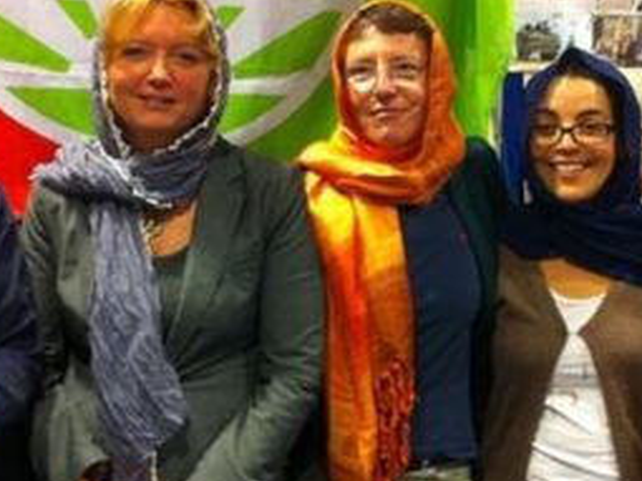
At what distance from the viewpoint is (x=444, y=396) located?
5.35ft

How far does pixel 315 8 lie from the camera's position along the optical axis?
197 cm

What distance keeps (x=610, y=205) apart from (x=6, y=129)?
0.97 m

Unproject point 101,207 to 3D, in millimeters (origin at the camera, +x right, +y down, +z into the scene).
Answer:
(-290, -43, 1520)

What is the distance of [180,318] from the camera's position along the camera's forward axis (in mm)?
1482

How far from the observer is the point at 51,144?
190cm

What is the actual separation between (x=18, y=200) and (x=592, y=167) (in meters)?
0.93

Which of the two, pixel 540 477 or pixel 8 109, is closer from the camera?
pixel 540 477

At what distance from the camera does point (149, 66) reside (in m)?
1.51

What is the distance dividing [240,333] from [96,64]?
410 mm

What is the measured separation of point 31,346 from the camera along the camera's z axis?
1.45 m

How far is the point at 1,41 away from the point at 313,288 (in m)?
0.71

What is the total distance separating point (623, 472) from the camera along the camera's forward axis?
1.55 metres

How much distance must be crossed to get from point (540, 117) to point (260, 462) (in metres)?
0.64

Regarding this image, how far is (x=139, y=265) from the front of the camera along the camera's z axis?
148 centimetres

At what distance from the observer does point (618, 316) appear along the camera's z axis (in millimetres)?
1570

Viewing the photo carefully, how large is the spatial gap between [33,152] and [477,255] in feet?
2.48

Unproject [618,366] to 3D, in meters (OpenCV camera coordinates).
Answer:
(0.40, 0.17, 1.55)

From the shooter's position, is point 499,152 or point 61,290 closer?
point 61,290

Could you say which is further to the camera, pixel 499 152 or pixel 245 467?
pixel 499 152

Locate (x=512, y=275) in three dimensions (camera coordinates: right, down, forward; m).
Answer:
(0.28, 0.05, 1.65)
